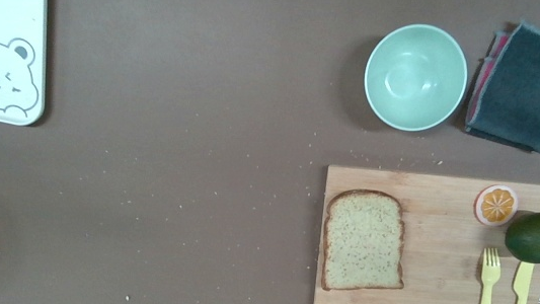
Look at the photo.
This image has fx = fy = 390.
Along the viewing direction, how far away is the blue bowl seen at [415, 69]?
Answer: 19.4 inches
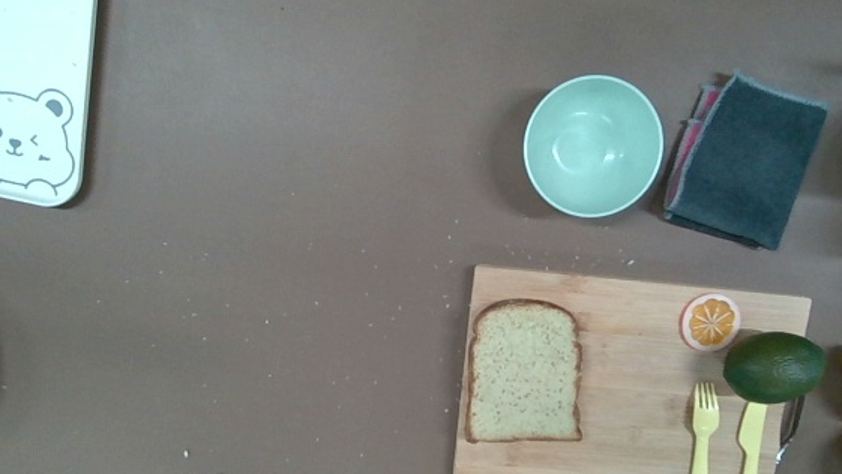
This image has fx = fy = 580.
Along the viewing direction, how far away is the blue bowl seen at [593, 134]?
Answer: 21.0 inches
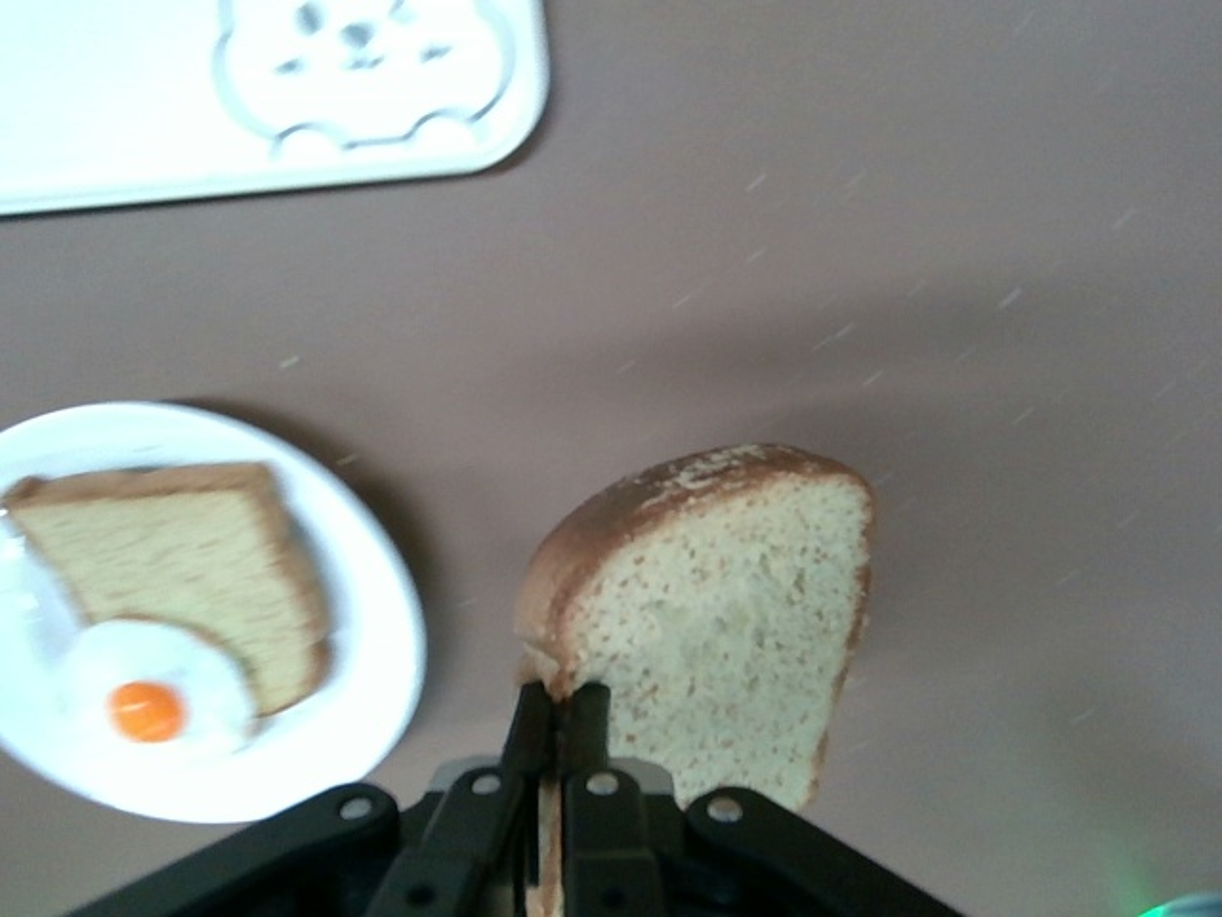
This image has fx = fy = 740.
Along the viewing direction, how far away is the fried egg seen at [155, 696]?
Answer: 13.8 inches
